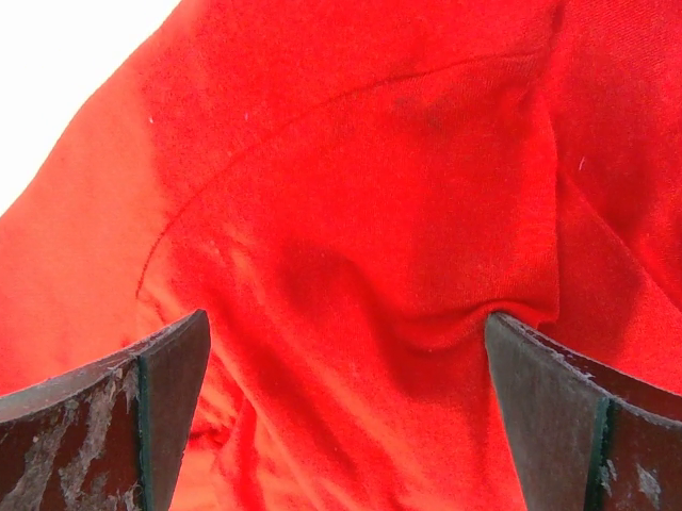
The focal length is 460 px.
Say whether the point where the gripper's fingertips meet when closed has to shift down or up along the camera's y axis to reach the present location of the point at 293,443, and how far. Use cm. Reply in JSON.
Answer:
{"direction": "down", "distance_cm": 5.6}

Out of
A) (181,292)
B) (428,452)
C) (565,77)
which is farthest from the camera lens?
(181,292)

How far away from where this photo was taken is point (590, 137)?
14.4 cm

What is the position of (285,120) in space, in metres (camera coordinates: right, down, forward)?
(-0.020, -0.049, 0.169)

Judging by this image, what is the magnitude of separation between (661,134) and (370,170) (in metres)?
0.092

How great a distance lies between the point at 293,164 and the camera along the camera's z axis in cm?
17.1

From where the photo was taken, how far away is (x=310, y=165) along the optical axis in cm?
16.8

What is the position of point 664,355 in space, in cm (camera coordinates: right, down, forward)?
(10.3, 3.2, 14.1)

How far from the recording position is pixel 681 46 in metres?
0.128

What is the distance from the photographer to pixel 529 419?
0.111m

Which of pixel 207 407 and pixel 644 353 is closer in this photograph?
pixel 644 353

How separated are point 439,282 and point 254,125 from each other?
0.293 ft

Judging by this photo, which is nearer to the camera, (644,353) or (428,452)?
(644,353)

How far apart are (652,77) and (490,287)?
3.14 inches

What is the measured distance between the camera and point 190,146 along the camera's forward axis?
18.6cm

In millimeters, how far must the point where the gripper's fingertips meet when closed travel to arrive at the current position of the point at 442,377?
43

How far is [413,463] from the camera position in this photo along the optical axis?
0.171m

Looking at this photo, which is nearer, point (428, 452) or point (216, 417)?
point (428, 452)

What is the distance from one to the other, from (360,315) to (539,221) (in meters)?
0.071

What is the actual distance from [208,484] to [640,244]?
207 millimetres

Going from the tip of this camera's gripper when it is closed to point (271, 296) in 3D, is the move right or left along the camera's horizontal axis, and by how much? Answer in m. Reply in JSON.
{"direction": "left", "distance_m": 0.029}

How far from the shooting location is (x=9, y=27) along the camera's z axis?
0.644 feet

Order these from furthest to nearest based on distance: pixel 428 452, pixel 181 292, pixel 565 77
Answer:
pixel 181 292
pixel 428 452
pixel 565 77

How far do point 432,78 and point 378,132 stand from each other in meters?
0.024

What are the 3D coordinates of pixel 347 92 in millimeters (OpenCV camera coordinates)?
(3, -56, 159)

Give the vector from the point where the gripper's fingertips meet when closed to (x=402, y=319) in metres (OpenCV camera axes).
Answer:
(0.020, 0.002, 0.019)

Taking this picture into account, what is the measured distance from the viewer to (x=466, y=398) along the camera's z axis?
0.160 metres
